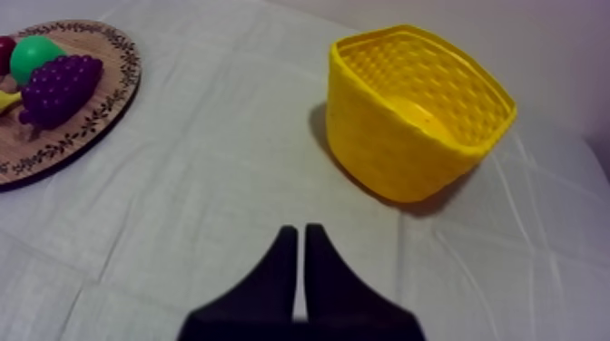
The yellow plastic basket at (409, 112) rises 10.4 cm from the table.
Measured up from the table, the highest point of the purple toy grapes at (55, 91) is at 4.8 cm.
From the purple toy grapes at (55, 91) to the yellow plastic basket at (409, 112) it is 41.7 cm.
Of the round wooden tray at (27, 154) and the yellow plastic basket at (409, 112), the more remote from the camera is the yellow plastic basket.
